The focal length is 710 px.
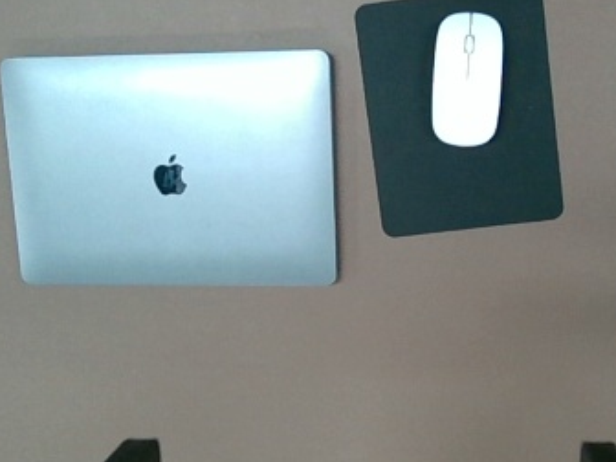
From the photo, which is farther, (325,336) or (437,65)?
(325,336)

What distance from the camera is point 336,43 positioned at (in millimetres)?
625

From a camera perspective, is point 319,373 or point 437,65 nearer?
point 437,65

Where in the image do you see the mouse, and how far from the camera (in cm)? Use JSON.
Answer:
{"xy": [466, 77], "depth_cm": 58.7}

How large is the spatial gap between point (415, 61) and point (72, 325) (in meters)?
0.412

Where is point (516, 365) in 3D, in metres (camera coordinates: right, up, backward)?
(0.193, -0.125, -0.643)

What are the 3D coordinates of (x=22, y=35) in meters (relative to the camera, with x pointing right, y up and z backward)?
(-0.256, 0.178, -0.682)

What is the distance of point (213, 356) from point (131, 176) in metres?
0.185

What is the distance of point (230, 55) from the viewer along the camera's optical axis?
2.092 feet

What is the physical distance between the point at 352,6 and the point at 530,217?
244 millimetres

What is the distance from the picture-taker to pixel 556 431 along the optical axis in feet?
2.120

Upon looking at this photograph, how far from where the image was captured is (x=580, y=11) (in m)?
0.577

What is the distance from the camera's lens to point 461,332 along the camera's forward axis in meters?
0.648

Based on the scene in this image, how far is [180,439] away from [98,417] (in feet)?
0.276

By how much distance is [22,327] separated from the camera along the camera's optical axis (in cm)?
73.4

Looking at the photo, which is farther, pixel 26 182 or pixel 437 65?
pixel 26 182

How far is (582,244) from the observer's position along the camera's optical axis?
61.1cm

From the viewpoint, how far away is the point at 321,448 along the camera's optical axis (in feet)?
2.282
